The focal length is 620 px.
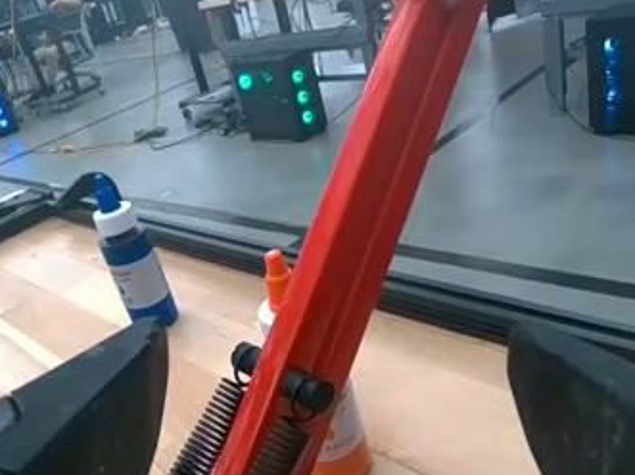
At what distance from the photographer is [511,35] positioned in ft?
14.963

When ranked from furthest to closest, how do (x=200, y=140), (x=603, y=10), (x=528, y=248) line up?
(x=200, y=140) > (x=603, y=10) > (x=528, y=248)

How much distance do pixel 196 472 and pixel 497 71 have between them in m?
4.098

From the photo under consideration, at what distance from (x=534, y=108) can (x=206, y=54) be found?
82.48 inches

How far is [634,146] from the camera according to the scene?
2.597 m

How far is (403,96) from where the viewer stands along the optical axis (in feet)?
0.401

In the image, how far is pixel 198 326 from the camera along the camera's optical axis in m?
0.445

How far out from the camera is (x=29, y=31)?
4.034m

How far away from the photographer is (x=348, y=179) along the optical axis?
4.70 inches

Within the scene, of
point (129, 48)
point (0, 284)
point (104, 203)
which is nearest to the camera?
point (104, 203)

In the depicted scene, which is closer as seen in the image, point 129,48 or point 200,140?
point 200,140

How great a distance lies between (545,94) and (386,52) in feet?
11.638

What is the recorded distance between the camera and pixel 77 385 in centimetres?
7.7

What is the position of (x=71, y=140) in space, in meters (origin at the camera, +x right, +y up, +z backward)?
(-1.610, 0.633, -4.010)

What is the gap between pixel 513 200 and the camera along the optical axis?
2.421 m

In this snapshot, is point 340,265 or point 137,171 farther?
point 137,171

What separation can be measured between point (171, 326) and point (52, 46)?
4.264m

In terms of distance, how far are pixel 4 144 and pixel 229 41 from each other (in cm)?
166.9

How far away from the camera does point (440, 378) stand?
33.7 cm

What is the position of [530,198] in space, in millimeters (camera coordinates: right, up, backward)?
(804, 147, -2405)

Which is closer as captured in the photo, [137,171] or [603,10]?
[603,10]

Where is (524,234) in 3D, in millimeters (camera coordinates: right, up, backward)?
(708, 8, -2172)

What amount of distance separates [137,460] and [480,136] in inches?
123.31
